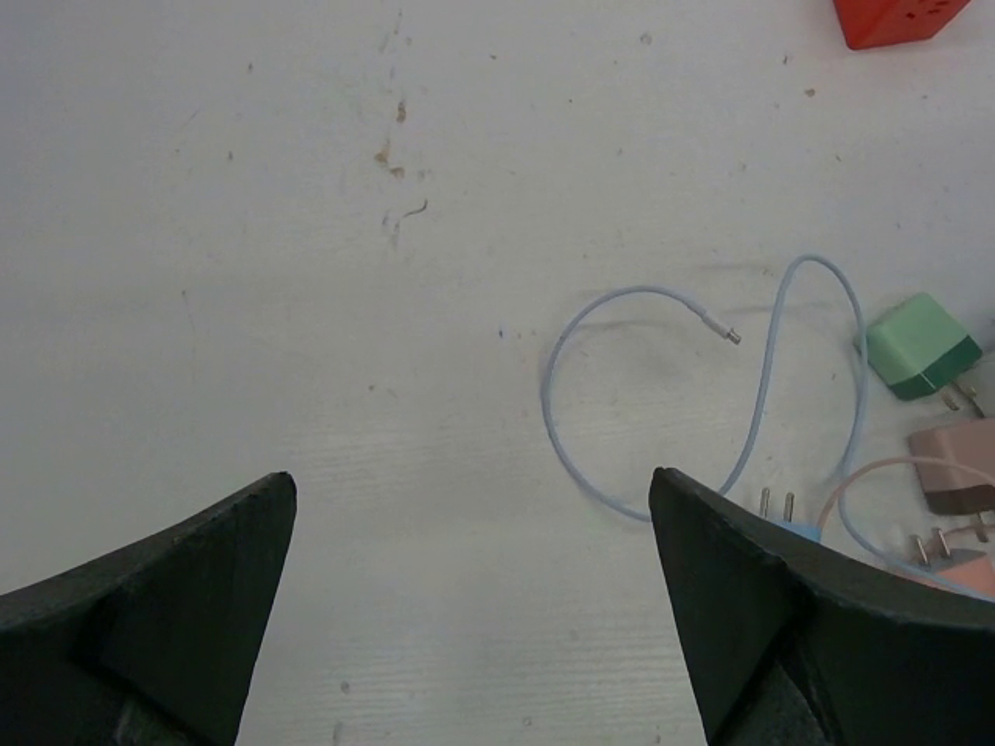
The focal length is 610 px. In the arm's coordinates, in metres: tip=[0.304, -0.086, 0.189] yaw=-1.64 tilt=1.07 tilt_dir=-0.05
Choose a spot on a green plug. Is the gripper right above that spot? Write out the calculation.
Green plug: at (921, 348)
Where the gripper would land: (495, 500)
Offset right in the picture: about 0.222 m
Offset up in the picture: about 0.078 m
Picture right, in the arm's axes = (cos(yaw), sin(yaw)) = (cos(-1.64), sin(-1.64)) = (-0.069, -0.998)
Picture up, in the arm's axes = (-sin(yaw), cos(yaw)) = (0.998, -0.069)
Move = offset right * picture right + offset up * picture up = 0.222 * (-0.069, -0.998) + 0.078 * (0.998, -0.069) = (0.063, -0.227) m
New position = tip + move = (0.304, -0.086) + (0.063, -0.227) = (0.367, -0.313) m
Length of the move = sqrt(0.063^2 + (-0.227)^2) = 0.236 m
Lined up (within 0.02 m)? 0.236 >= 0.02, so no
